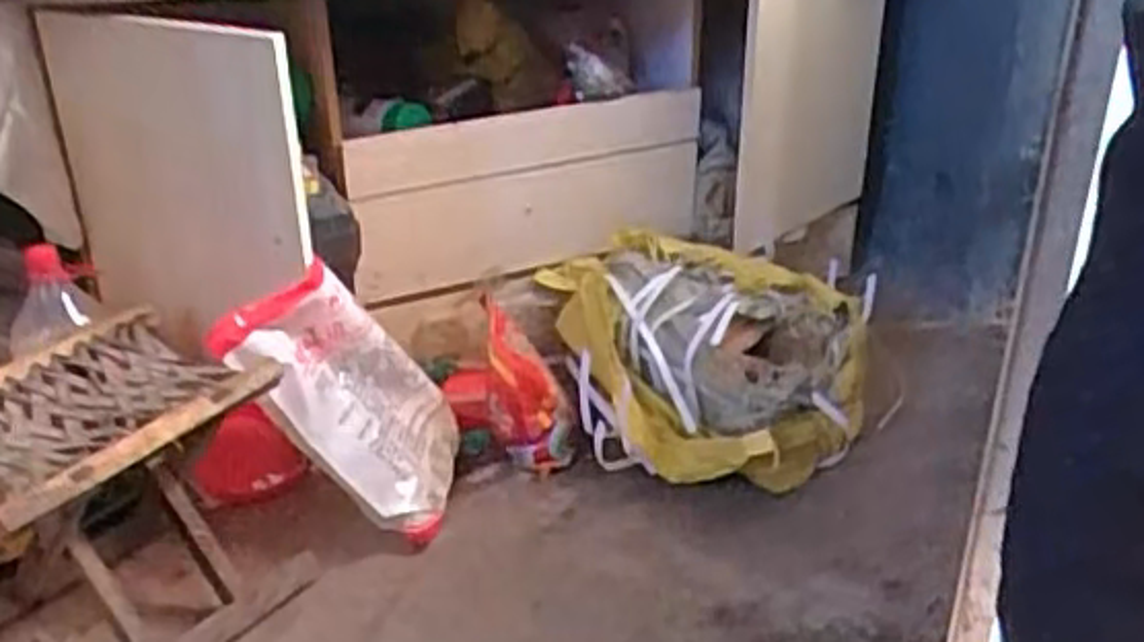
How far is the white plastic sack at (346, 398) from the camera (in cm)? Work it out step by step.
Opposite edges: (229, 311), (435, 532)
Real size ≈ 30.8 cm
Size in pixels = √((435 - 229)² + (532 - 311)²) = 302 px
Focal length ≈ 1170 px
Depth = focal length · real size / size in pixels = 1170 · 30.8 / 302 = 119.3 cm
